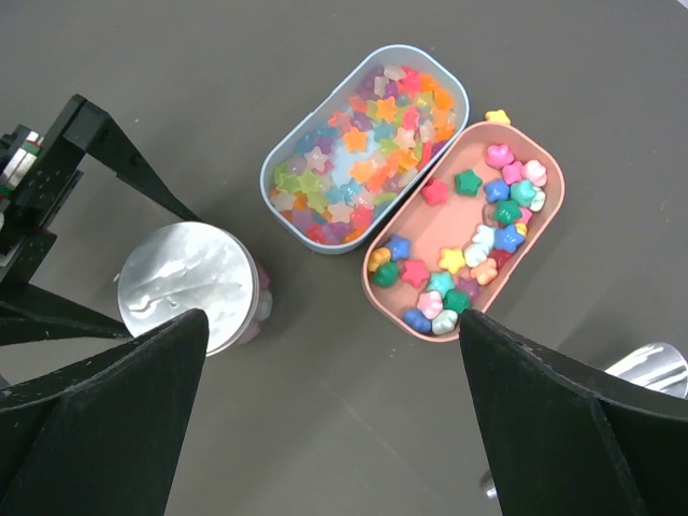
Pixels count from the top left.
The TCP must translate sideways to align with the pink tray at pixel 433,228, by 8.3 cm to the right.
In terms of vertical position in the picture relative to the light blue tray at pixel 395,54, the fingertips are further down.
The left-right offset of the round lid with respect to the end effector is 9.1 cm to the left.
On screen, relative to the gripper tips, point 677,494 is lower.
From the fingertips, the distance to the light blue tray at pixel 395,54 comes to 29.8 cm.
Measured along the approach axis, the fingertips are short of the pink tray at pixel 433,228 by 18.0 cm.
